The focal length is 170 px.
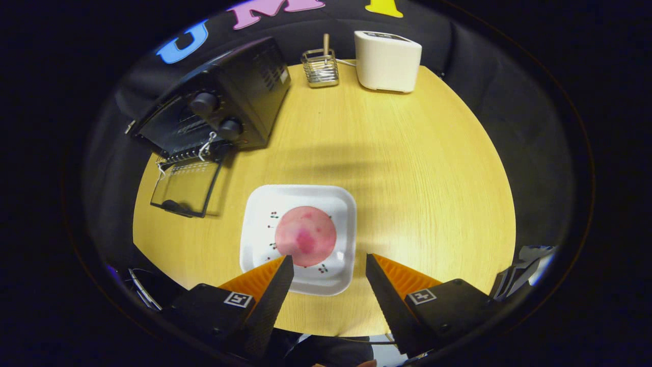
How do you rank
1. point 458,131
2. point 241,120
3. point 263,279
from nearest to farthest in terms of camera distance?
1. point 263,279
2. point 241,120
3. point 458,131

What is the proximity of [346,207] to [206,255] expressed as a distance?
0.876 feet

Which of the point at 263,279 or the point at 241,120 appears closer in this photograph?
the point at 263,279

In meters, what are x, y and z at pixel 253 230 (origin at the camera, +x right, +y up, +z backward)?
(-0.114, -0.068, -0.221)

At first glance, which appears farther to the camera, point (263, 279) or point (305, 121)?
point (305, 121)

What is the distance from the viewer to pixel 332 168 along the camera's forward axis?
241 millimetres

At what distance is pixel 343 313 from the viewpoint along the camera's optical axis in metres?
0.158

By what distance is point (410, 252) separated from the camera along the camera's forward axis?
0.178 m

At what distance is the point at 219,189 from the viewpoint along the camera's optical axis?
0.263 metres

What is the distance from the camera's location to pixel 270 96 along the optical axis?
0.245 meters

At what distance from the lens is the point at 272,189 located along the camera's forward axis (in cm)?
23.8

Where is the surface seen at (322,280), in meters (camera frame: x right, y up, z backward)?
(-0.010, -0.130, -0.181)

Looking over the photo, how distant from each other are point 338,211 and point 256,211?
123 millimetres

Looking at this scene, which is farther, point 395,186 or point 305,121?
point 305,121

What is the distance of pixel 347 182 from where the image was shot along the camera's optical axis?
0.752 ft

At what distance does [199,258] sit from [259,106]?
33.0cm

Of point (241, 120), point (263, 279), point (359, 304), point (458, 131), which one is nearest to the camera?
point (263, 279)

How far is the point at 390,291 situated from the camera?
0.257ft

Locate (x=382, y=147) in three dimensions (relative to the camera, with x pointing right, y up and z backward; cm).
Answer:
(8.0, 7.6, -24.3)

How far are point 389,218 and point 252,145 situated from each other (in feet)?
0.833

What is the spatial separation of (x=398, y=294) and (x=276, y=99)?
374mm

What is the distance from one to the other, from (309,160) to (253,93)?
0.505 feet

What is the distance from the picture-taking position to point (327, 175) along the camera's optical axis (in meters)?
0.238
